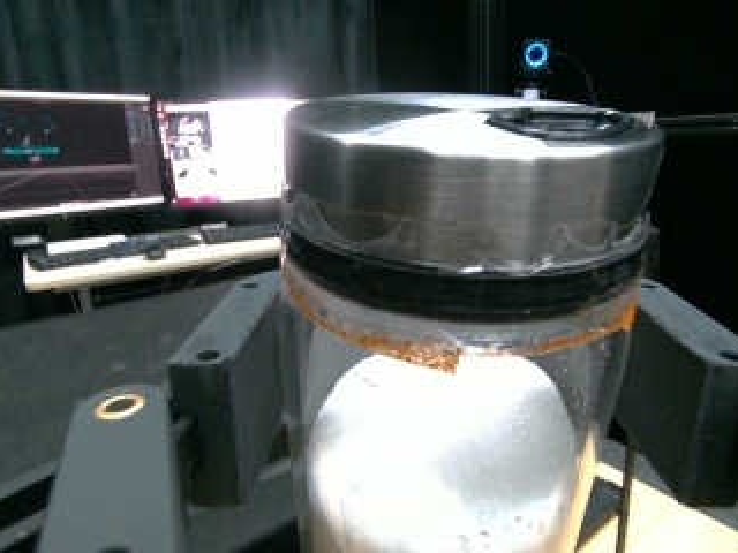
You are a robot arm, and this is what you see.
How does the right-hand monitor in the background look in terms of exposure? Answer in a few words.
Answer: Overexposed, with a white glare
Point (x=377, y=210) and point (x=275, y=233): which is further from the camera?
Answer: point (x=275, y=233)
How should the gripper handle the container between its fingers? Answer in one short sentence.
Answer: Hold it upright with a gentle but firm grip on its clear sides, as they may be breakable.
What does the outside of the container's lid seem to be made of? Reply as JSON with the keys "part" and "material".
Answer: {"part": "lid", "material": "brushed metal"}
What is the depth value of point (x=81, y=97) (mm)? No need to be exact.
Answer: 1888
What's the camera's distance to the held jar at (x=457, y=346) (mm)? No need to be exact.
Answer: 66
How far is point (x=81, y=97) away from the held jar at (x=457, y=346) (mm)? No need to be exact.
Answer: 2216
